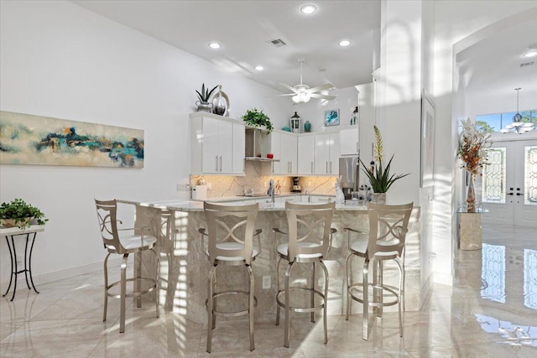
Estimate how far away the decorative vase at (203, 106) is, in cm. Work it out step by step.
Endpoints: (196, 105), (212, 107)
True span ≈ 30.1 cm
Span in the image = √((212 − 196)² + (107 − 105)²) = 16 px
Focal length ≈ 310 px
Distance = focal length × true span ÷ span in the image = 310 × 30.1 ÷ 16 = 583.2 cm
